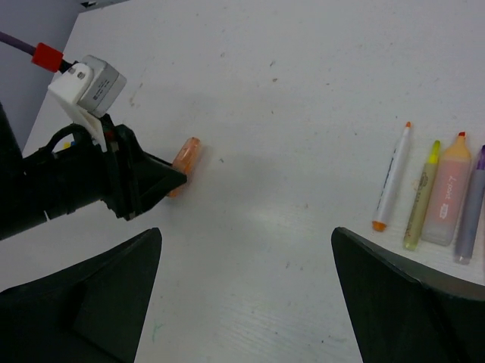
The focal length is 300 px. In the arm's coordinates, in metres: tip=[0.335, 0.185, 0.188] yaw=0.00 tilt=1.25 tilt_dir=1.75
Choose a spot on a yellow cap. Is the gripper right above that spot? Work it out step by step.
Yellow cap: pixel (435, 150)
Going straight down, the gripper lands at: (328, 254)
Error right in the image ≈ 0.108 m
Error up in the image ≈ 0.089 m
Image right, in the arm's axes = (cos(yaw), sin(yaw)) = (cos(0.00), sin(0.00)) = (1.000, 0.000)
Image up, in the arm's axes = (-sin(yaw), cos(yaw)) = (0.000, 1.000)
Move = error right × image right + error up × image up = 0.108 × (1.000, 0.000) + 0.089 × (0.000, 1.000) = (0.108, 0.089) m
Target = tip + move = (0.335, 0.185) + (0.108, 0.089) = (0.443, 0.274) m
Length of the move = √(0.108² + 0.089²) = 0.140 m
Lined up (within 0.02 m)? 0.140 ≥ 0.02, so no
